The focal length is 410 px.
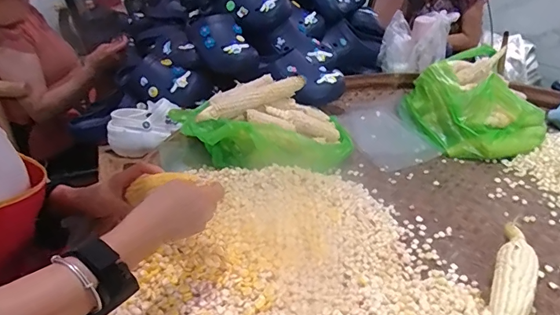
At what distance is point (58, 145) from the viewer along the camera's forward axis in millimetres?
1208

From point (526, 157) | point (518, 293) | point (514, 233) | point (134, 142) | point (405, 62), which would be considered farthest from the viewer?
point (405, 62)

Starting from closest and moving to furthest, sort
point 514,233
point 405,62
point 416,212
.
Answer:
1. point 514,233
2. point 416,212
3. point 405,62

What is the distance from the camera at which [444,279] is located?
21.50 inches

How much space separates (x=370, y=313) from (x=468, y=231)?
27.8 centimetres

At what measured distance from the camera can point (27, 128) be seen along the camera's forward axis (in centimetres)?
122.6

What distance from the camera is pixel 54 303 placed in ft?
1.11

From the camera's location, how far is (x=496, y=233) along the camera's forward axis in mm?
632

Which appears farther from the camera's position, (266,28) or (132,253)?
(266,28)

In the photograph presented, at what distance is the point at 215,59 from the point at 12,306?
0.76 meters

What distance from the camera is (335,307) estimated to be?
18.14 inches

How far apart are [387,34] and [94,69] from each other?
83.5 cm

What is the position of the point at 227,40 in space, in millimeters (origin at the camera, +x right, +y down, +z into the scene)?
(-125, -277, 991)

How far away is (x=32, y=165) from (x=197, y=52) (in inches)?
22.77

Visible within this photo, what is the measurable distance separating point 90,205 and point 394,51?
0.94 m

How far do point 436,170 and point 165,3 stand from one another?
1366mm

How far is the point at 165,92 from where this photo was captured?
1002mm

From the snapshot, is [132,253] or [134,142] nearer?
[132,253]

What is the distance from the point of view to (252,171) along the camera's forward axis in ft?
2.56

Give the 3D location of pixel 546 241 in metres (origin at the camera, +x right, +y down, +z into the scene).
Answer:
(0.403, 0.126, 0.615)

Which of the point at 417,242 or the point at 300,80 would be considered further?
the point at 300,80

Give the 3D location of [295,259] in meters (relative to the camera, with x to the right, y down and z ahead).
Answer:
(0.022, 0.144, 0.575)

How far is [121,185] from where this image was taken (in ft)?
1.94
